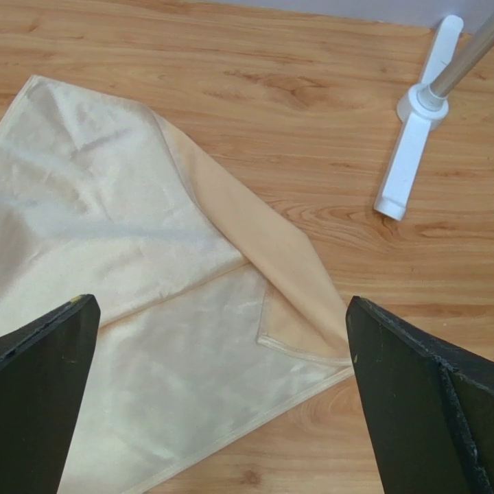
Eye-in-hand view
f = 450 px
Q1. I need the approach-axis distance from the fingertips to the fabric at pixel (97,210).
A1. Estimated 24.2 centimetres.

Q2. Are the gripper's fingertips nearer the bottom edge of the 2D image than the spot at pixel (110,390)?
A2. No.

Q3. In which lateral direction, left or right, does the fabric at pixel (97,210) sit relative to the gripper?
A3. Left, no doubt.

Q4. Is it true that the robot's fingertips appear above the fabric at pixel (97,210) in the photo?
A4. No.

